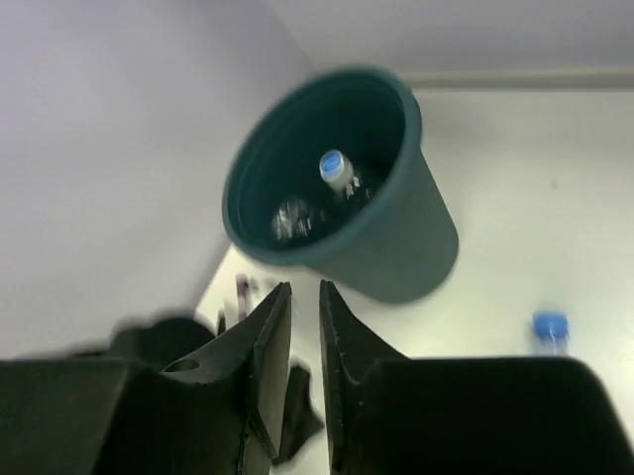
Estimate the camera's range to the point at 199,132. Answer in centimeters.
71.1
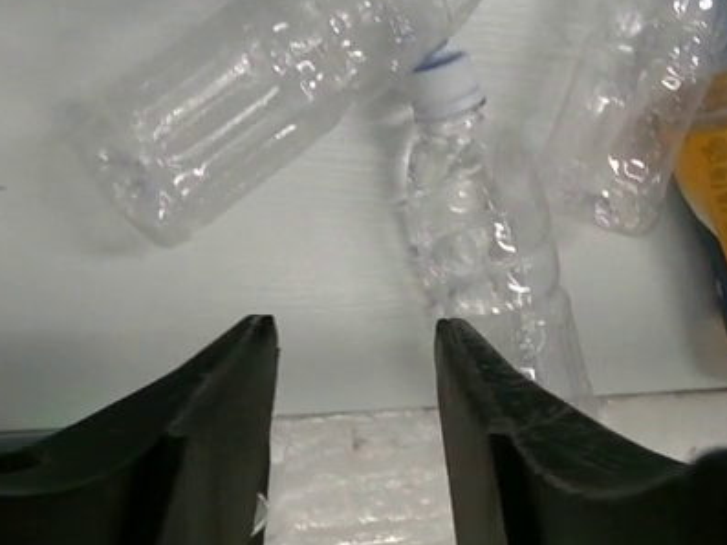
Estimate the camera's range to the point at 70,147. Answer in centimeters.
29.5
